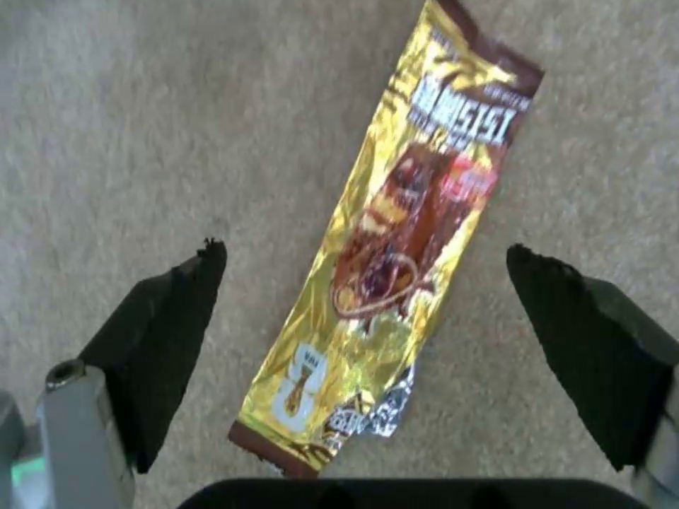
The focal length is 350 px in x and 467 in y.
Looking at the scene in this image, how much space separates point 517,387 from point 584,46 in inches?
6.00

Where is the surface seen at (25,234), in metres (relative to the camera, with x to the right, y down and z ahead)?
(-0.194, -0.009, 0.211)

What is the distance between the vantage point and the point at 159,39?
0.222m

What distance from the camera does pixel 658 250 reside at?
181mm

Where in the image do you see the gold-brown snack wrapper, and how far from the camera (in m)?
[396, 241], 0.182 m

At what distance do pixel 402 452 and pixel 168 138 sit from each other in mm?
194

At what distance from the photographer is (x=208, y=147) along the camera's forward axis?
0.209 meters

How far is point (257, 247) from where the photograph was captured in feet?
0.653

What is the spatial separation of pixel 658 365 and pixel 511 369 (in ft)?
0.381

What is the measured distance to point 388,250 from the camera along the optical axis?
0.595ft

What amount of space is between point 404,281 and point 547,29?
0.472ft

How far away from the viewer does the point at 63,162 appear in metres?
0.216

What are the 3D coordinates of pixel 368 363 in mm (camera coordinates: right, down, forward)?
(14, 41, 174)

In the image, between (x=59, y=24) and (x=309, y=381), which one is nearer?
(x=309, y=381)

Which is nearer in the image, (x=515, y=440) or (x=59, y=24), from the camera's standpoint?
(x=515, y=440)

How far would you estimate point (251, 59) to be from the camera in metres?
0.215

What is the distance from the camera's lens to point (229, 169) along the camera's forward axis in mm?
206
